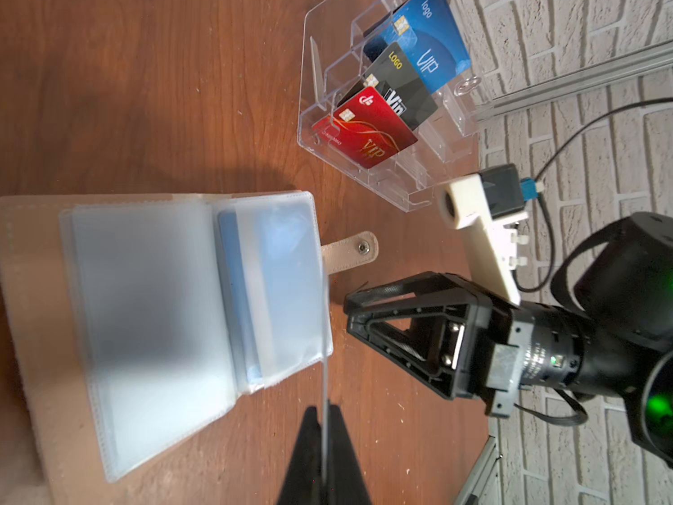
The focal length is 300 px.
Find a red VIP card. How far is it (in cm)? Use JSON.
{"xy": [368, 132], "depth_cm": 25.1}
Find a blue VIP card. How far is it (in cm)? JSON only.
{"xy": [422, 27], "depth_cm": 21.7}
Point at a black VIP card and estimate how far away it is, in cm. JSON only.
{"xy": [392, 74], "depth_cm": 22.5}
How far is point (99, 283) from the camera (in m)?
0.11
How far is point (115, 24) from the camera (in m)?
0.13
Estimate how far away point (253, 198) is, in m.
0.16
